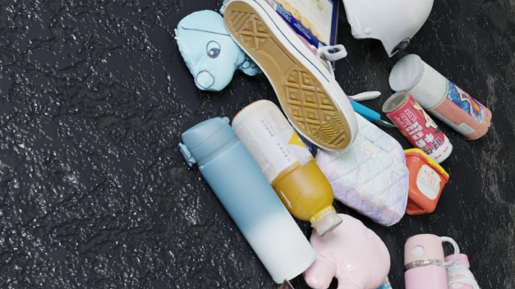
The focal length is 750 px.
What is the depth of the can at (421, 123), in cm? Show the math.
Opposite edges: (390, 95), (446, 159)
True span across the view ≈ 14.2 cm
Span in pixels = √((446 − 390)² + (159 − 95)²) = 85 px
Distance from the camera = focal length × true span ÷ span in pixels = 750 × 14.2 ÷ 85 = 125.3 cm
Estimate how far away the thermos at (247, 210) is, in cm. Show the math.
Opposite edges: (195, 124), (296, 276)
True span across the view ≈ 22.4 cm
Span in pixels = √((296 − 195)² + (276 − 124)²) = 182 px
Distance from the camera = focal length × true span ÷ span in pixels = 750 × 22.4 ÷ 182 = 92.3 cm
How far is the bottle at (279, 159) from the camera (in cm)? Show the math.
Opposite edges: (247, 106), (333, 229)
True span across the view ≈ 19.2 cm
Span in pixels = √((333 − 247)² + (229 − 106)²) = 150 px
Distance from the camera = focal length × true span ÷ span in pixels = 750 × 19.2 ÷ 150 = 96.0 cm
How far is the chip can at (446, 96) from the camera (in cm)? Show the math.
Opposite edges: (394, 65), (490, 126)
True span across the view ≈ 20.3 cm
Span in pixels = √((490 − 394)² + (126 − 65)²) = 114 px
Distance from the camera = focal length × true span ÷ span in pixels = 750 × 20.3 ÷ 114 = 133.6 cm
